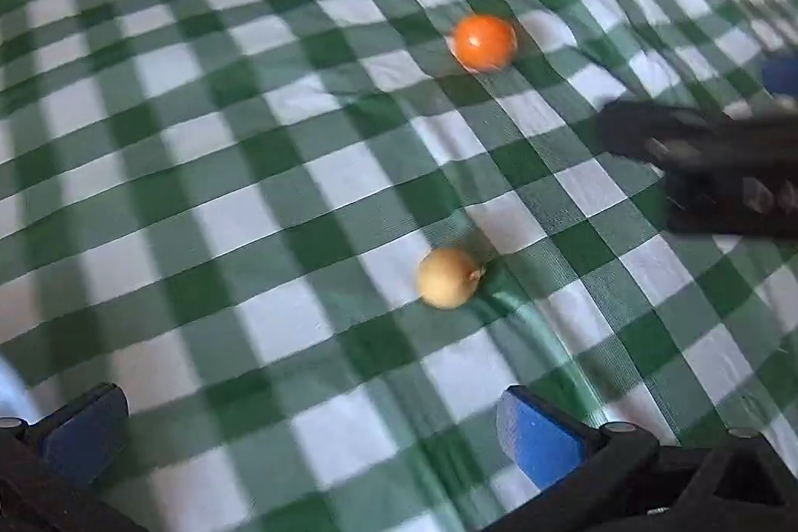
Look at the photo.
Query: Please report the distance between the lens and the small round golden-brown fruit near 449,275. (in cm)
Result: 23.1 cm, roughly.
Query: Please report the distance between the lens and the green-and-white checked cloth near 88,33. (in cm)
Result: 33.6 cm, roughly.
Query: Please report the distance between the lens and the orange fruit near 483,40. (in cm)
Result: 30.5 cm, roughly.
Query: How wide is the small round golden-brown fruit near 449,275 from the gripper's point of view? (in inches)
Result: 1.0 in wide.
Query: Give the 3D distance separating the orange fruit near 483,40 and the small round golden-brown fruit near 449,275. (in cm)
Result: The distance is about 15.7 cm.
